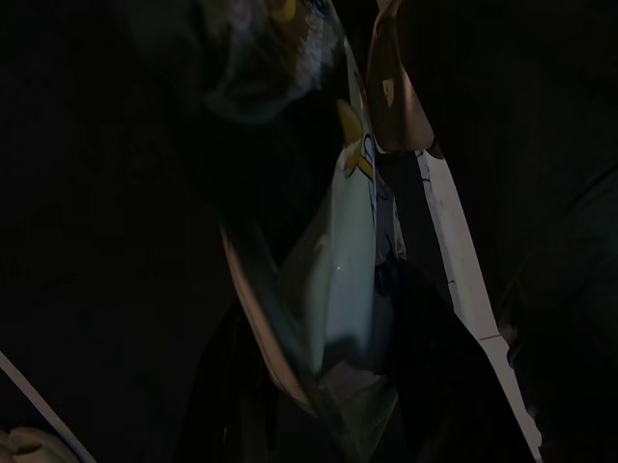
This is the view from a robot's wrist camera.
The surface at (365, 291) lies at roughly seven centimetres from the camera.
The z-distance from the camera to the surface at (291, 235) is seven centimetres.
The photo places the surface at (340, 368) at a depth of seven centimetres.
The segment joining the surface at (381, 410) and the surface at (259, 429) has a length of three centimetres.
